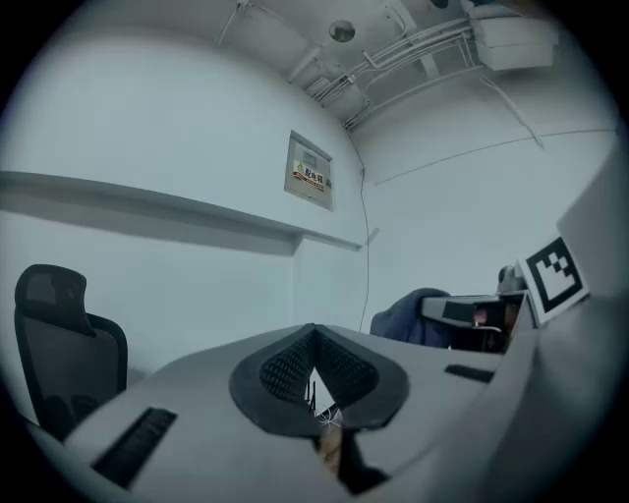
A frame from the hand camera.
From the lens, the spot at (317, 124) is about 1.148 m away.
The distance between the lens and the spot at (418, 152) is 1.088 m.
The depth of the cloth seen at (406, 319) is 0.164 m.
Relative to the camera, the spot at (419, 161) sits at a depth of 1.087 m.
